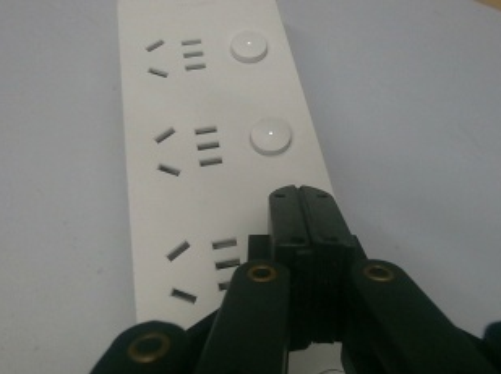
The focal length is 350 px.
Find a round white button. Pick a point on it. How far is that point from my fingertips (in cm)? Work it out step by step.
Where the fingertips would meet: pixel (286, 214), depth: about 11.2 cm
Round white button: pixel (248, 44), depth: about 13.7 cm
Ahead = object depth - fingertip depth = 13.7 - 11.2 = 2.5 cm
Right of the fingertips: about -1.3 cm
Down from the fingertips: about -6.5 cm
Distance = sqrt(ahead^2 + right^2 + down^2) = sqrt(2.5^2 + (-1.3)^2 + (-6.5)^2) = 7.1 cm
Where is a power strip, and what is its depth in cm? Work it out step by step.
Position in the image: (222, 144)
Edge pixels: (126, 165), (319, 153)
Span in pixels = sqrt((319 - 126)^2 + (165 - 153)^2) = 193 px
Real span: about 6.5 cm
Depth = focal length * real span / span in pixels = 350 * 6.5 / 193 = 11.8 cm
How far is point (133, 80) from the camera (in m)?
0.131
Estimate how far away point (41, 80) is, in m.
0.167
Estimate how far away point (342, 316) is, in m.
0.071
